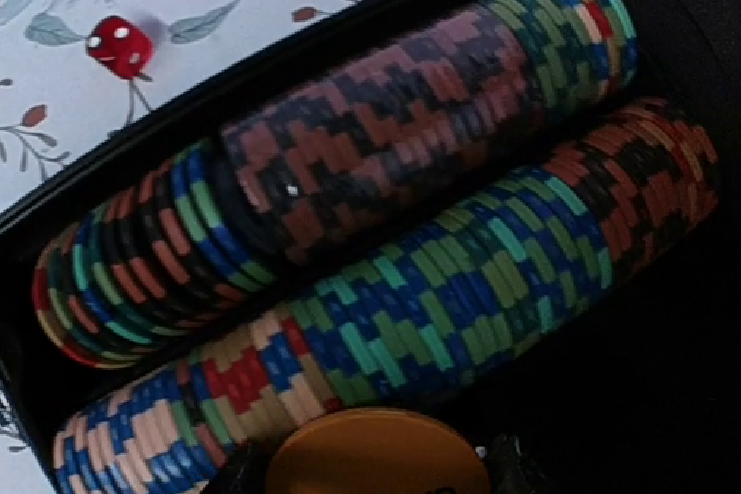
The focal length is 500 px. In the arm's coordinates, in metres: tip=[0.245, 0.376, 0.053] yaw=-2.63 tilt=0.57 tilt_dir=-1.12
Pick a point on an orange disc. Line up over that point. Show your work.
Orange disc: at (371, 487)
Spot straight below the gripper: (378, 468)
Offset right in the image ≈ -0.001 m
Offset up in the image ≈ 0.000 m
Image right, in the arm's axes = (cos(yaw), sin(yaw)) = (cos(-2.63), sin(-2.63)) = (-0.872, -0.490)
Image up, in the arm's axes = (-sin(yaw), cos(yaw)) = (0.490, -0.872)
Move = offset right × image right + offset up × image up = -0.001 × (-0.872, -0.490) + 0.000 × (0.490, -0.872) = (0.001, 0.000) m
Target = tip + move = (0.245, 0.376) + (0.001, 0.000) = (0.246, 0.376) m
Distance to move = √(0.001² + 0.000²) = 0.001 m
Lined up already (within 0.02 m)? 0.001 < 0.02, so yes
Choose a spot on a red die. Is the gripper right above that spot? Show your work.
Red die: at (117, 44)
Spot straight below the gripper: (378, 468)
Offset right in the image ≈ -0.075 m
Offset up in the image ≈ 0.110 m
Image right, in the arm's axes = (cos(yaw), sin(yaw)) = (cos(-2.63), sin(-2.63)) = (-0.872, -0.490)
Image up, in the arm's axes = (-sin(yaw), cos(yaw)) = (0.490, -0.872)
Move = offset right × image right + offset up × image up = -0.075 × (-0.872, -0.490) + 0.110 × (0.490, -0.872) = (0.119, -0.059) m
Target = tip + move = (0.245, 0.376) + (0.119, -0.059) = (0.364, 0.317) m
Distance to move = √(0.119² + (-0.059)²) = 0.133 m
Lined up (within 0.02 m)? 0.133 ≥ 0.02, so no
